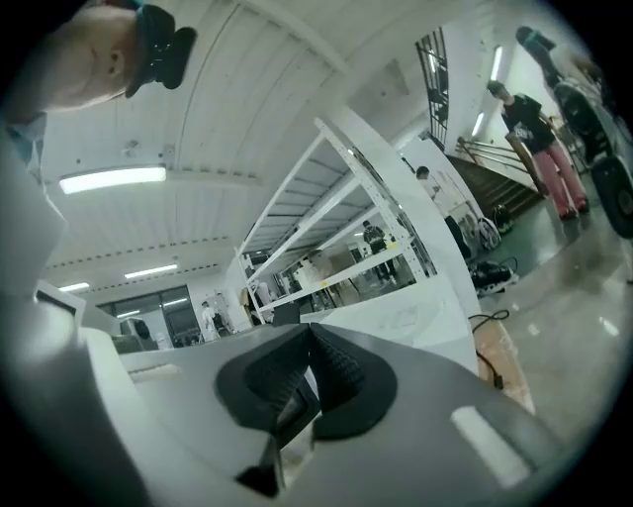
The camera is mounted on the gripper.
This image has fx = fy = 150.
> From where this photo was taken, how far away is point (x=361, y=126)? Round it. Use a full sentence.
Point (x=361, y=126) appears at a camera distance of 1.0 meters.
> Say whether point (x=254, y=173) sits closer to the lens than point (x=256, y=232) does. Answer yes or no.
no
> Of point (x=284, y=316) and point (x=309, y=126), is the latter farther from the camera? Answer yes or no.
yes
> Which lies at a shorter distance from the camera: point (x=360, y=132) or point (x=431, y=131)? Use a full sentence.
Of point (x=360, y=132) and point (x=431, y=131), the lower depth value goes to point (x=360, y=132).
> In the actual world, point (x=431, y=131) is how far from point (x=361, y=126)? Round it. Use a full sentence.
The Euclidean distance from point (x=431, y=131) to point (x=361, y=126) measures 5.2 meters.
